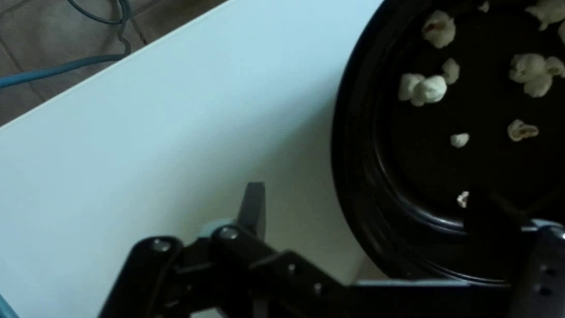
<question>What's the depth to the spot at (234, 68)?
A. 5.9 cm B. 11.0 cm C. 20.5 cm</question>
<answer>C</answer>
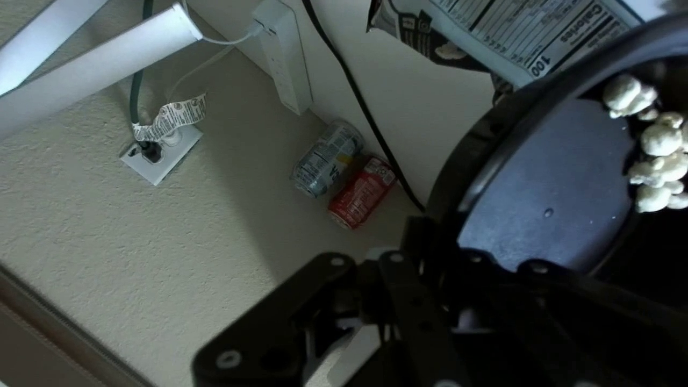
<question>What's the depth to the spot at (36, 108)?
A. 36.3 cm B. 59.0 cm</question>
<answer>A</answer>
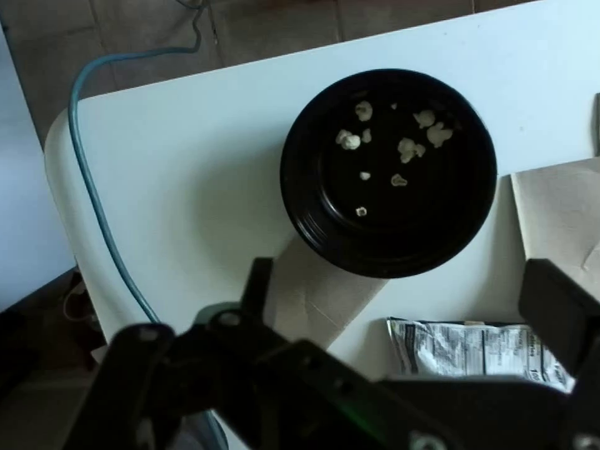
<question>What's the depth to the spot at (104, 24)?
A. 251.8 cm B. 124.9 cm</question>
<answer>B</answer>
